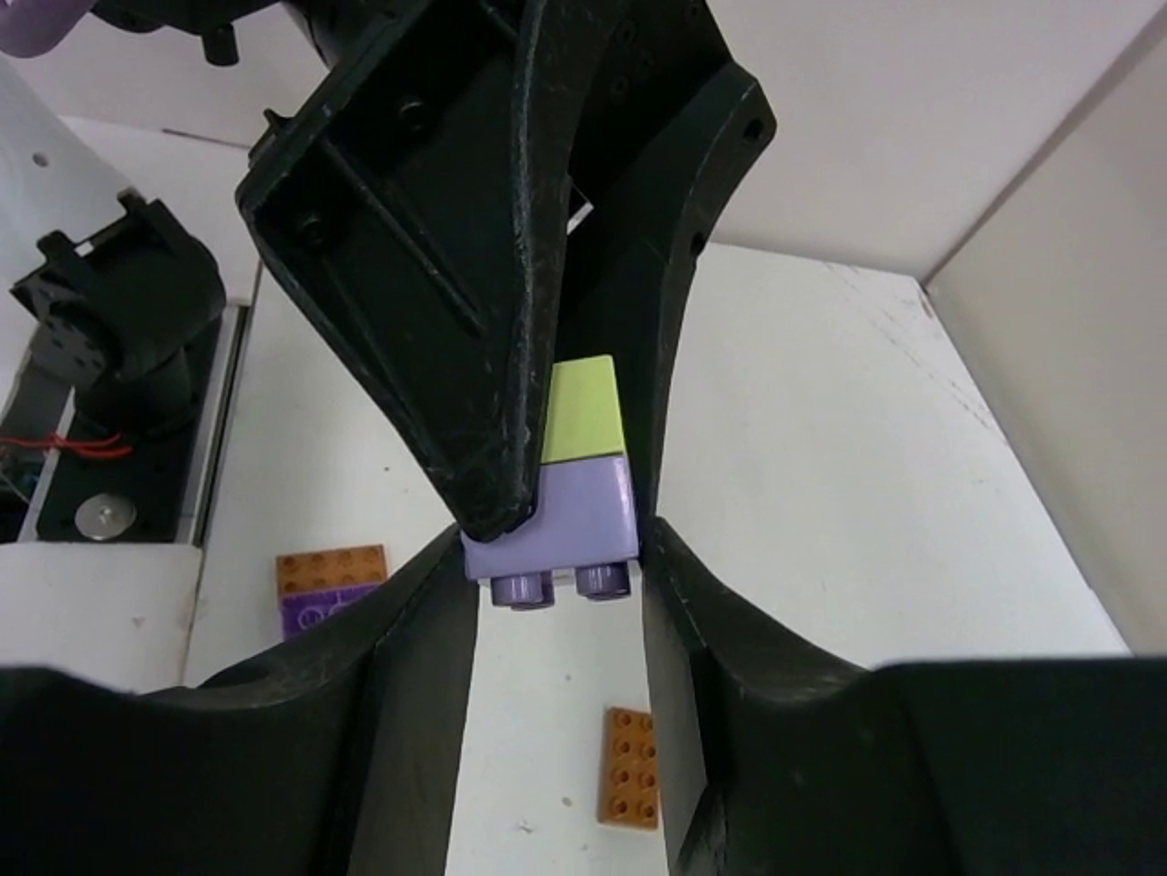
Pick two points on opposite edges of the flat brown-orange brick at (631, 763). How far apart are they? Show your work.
True size ≈ 6.3 cm
Edge pixels: (628, 828), (634, 711)
Size in pixels = √((634 − 628)² + (828 − 711)²) = 117 px
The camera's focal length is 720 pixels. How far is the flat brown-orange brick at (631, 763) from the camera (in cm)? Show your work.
Distance = focal length × true size / size in pixels = 720 × 6.3 / 117 = 38.8 cm
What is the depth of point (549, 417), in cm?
13.7
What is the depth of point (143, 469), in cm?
44.2
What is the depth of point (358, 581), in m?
0.430
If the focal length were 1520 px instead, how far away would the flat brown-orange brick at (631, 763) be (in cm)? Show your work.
Distance = focal length × true size / size in pixels = 1520 × 6.3 / 117 = 81.8 cm
